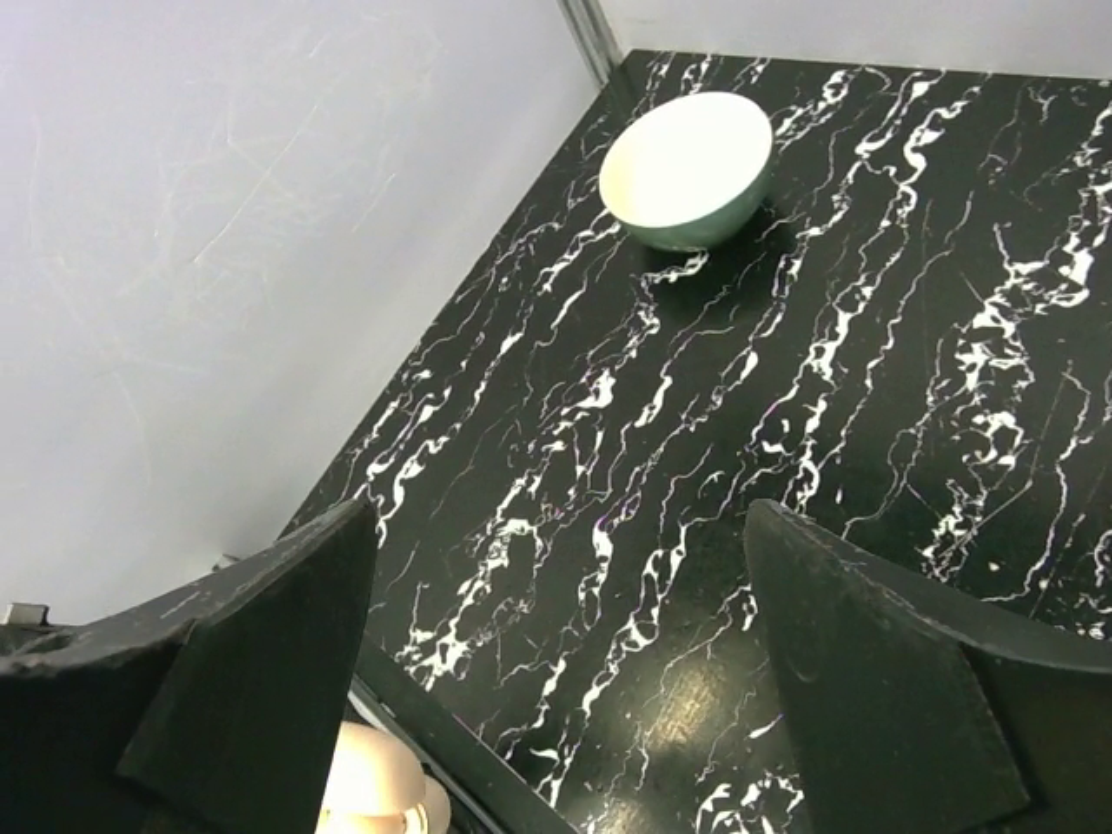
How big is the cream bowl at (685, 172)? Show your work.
True size ≈ 15.5 cm
Edges: (629, 231), (756, 105)
Apparent size = √((756 − 629)² + (231 − 105)²) = 179 px
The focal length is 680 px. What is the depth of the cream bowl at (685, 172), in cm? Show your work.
Distance = focal length × true size / apparent size = 680 × 15.5 / 179 = 58.9 cm
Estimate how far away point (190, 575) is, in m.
0.692
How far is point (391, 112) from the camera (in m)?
0.664
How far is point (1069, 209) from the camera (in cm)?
50.7
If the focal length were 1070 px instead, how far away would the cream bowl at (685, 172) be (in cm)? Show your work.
Distance = focal length × true size / apparent size = 1070 × 15.5 / 179 = 92.7 cm
